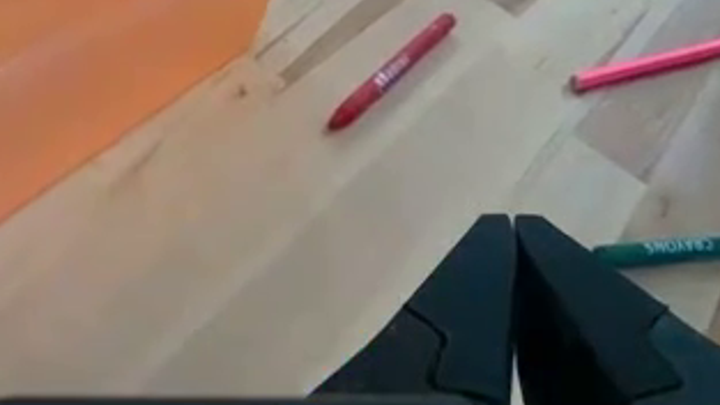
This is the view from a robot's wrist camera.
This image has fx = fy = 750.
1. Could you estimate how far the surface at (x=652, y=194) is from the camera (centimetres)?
Roughly 28.8 centimetres.
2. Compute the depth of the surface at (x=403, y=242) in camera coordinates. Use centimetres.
The camera is 25.1 centimetres from the surface at (x=403, y=242).
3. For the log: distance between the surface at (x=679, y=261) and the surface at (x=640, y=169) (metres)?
roughly 0.043 metres
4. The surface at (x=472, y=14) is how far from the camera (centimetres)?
The surface at (x=472, y=14) sits about 32.6 centimetres away.
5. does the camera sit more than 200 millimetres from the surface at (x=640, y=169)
yep
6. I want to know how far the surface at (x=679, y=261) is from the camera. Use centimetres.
The surface at (x=679, y=261) sits about 27.1 centimetres away.
